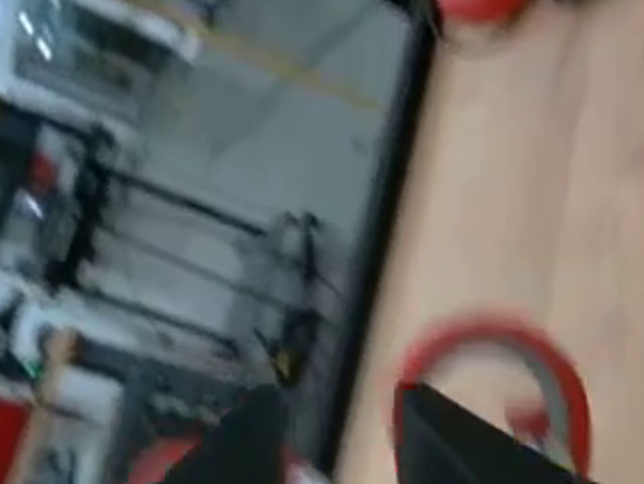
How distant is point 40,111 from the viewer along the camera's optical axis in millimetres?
2752

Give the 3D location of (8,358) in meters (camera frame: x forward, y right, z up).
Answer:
(2.841, -1.251, -0.465)

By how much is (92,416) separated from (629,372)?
112.12 inches

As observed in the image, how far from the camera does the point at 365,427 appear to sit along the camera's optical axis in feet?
1.47

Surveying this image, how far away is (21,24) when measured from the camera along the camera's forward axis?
15.142 feet

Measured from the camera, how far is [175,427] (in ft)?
7.17

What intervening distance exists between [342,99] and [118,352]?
1.51 meters

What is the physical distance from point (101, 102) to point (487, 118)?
15.058 ft

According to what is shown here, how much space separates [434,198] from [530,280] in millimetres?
127

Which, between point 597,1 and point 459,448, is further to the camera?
point 597,1

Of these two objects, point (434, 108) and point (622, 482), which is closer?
point (622, 482)

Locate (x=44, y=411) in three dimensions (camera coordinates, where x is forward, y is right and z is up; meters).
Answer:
(2.528, -0.983, -0.600)

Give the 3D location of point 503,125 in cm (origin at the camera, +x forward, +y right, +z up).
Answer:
(43.8, 10.2, 6.6)

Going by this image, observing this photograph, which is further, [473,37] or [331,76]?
[331,76]

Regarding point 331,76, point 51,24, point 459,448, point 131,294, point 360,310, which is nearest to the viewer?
point 459,448

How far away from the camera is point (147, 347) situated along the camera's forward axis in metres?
3.07

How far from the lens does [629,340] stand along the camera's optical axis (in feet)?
0.97

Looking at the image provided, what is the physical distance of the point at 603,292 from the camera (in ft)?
1.04

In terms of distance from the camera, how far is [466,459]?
79 millimetres

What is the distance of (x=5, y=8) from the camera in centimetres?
459.2

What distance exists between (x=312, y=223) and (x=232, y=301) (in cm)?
53.1

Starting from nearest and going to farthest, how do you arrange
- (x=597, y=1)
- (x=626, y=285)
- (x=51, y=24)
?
(x=626, y=285) < (x=597, y=1) < (x=51, y=24)

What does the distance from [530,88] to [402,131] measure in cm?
12.6
